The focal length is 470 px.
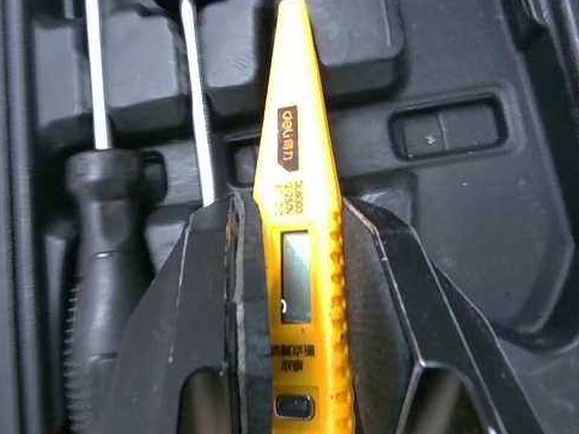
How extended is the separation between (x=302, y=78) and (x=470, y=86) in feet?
0.136

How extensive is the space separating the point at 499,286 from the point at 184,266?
0.242ft

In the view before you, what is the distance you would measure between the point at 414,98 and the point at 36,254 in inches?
3.77

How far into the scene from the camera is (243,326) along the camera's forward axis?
0.068 m

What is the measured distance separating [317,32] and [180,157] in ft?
0.145

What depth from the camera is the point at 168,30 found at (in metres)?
0.110

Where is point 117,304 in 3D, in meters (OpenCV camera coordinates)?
(-0.037, 0.019, 0.100)

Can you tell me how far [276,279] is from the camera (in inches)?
3.58

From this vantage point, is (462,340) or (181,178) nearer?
(462,340)

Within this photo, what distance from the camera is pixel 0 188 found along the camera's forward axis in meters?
0.106

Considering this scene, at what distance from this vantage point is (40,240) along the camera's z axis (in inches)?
4.18

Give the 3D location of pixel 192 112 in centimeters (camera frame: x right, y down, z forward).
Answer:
(-2.3, -2.5, 11.1)

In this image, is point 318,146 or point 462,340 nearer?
point 462,340

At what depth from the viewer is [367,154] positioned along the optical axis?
0.113 meters

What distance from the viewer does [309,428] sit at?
3.30 inches

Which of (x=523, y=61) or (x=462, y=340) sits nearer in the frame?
(x=462, y=340)

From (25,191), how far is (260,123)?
0.057 meters

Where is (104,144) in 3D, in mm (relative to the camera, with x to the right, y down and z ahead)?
(-44, -18, 110)

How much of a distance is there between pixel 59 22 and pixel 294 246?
8.8 centimetres

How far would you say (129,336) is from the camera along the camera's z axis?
62 mm

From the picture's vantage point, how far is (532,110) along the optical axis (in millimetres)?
111
